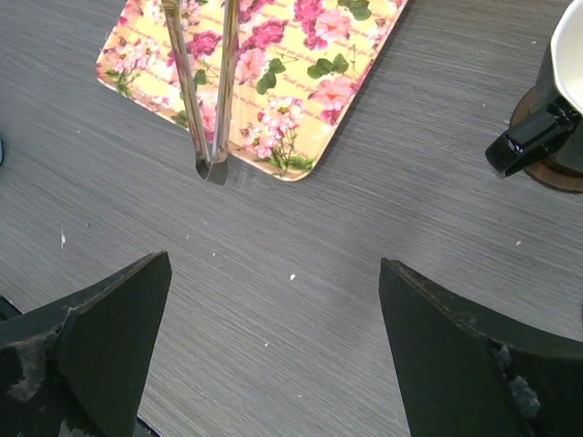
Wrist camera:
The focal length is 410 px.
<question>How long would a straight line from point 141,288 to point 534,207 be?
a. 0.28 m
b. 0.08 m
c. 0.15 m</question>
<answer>a.</answer>
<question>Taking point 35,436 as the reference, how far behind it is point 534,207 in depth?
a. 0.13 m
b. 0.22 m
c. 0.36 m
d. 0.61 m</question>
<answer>b.</answer>
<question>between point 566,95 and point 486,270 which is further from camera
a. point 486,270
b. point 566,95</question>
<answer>a.</answer>
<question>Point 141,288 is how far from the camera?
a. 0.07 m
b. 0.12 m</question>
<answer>b.</answer>
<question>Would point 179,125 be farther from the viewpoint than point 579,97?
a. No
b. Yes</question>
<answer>b.</answer>
